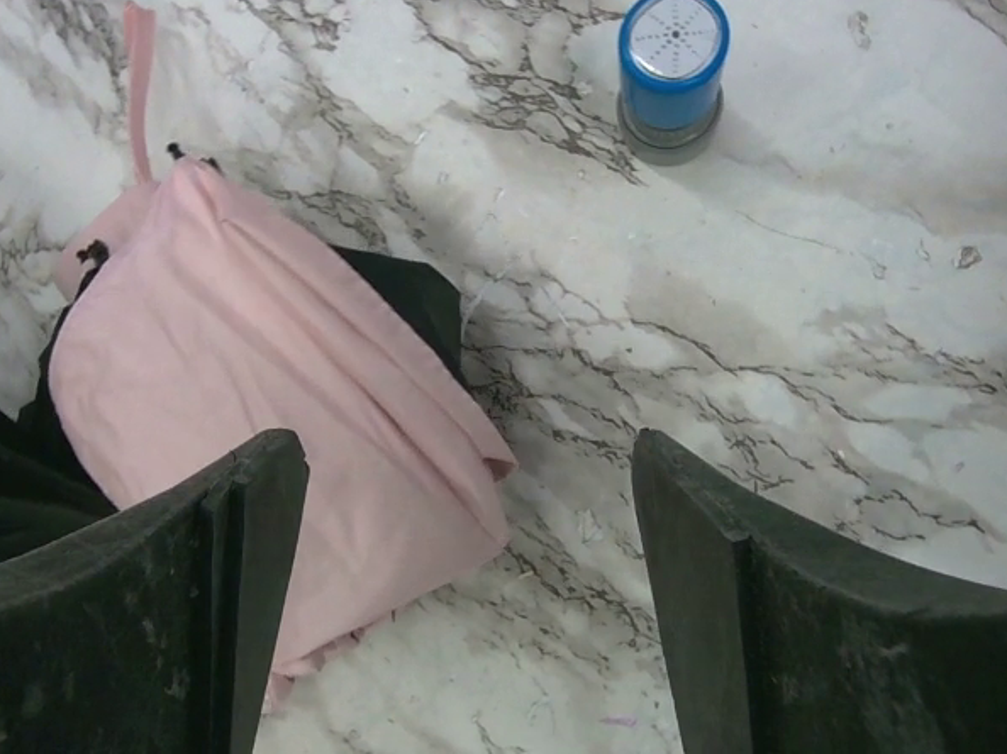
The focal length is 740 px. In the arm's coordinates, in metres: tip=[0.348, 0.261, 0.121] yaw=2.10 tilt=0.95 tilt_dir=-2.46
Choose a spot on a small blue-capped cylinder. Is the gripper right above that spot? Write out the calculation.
Small blue-capped cylinder: at (673, 41)
Spot straight below the gripper: (542, 425)
Gap right in the picture: about 0.045 m
Gap up in the picture: about 0.098 m
Picture right, in the arm's axes = (cos(yaw), sin(yaw)) = (cos(2.10), sin(2.10)) = (-0.505, 0.863)
Picture up, in the arm's axes = (-sin(yaw), cos(yaw)) = (-0.863, -0.505)
Move = gap right * picture right + gap up * picture up = 0.045 * (-0.505, 0.863) + 0.098 * (-0.863, -0.505) = (-0.107, -0.011) m
Target = tip + move = (0.348, 0.261) + (-0.107, -0.011) = (0.241, 0.250) m
Distance to move = sqrt((-0.107)^2 + (-0.011)^2) = 0.108 m
Lined up (within 0.02 m)? 0.108 >= 0.02, so no
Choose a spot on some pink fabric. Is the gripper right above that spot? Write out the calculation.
Pink fabric: at (229, 339)
Spot straight below the gripper: (542, 425)
Gap right in the picture: about -0.072 m
Gap up in the picture: about 0.026 m
Picture right, in the arm's axes = (cos(yaw), sin(yaw)) = (cos(2.10), sin(2.10)) = (-0.505, 0.863)
Picture up, in the arm's axes = (-sin(yaw), cos(yaw)) = (-0.863, -0.505)
Move = gap right * picture right + gap up * picture up = -0.072 * (-0.505, 0.863) + 0.026 * (-0.863, -0.505) = (0.014, -0.075) m
Target = tip + move = (0.348, 0.261) + (0.014, -0.075) = (0.362, 0.186) m
Distance to move = sqrt(0.014^2 + (-0.075)^2) = 0.076 m
Lined up (within 0.02 m)? 0.076 >= 0.02, so no
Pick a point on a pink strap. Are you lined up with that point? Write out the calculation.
Pink strap: at (139, 21)
Spot straight below the gripper: (542, 425)
Gap right in the picture: about -0.156 m
Gap up in the picture: about 0.159 m
Picture right, in the arm's axes = (cos(yaw), sin(yaw)) = (cos(2.10), sin(2.10)) = (-0.505, 0.863)
Picture up, in the arm's axes = (-sin(yaw), cos(yaw)) = (-0.863, -0.505)
Move = gap right * picture right + gap up * picture up = -0.156 * (-0.505, 0.863) + 0.159 * (-0.863, -0.505) = (-0.058, -0.215) m
Target = tip + move = (0.348, 0.261) + (-0.058, -0.215) = (0.290, 0.046) m
Distance to move = sqrt((-0.058)^2 + (-0.215)^2) = 0.223 m
Lined up (within 0.02 m)? 0.223 >= 0.02, so no
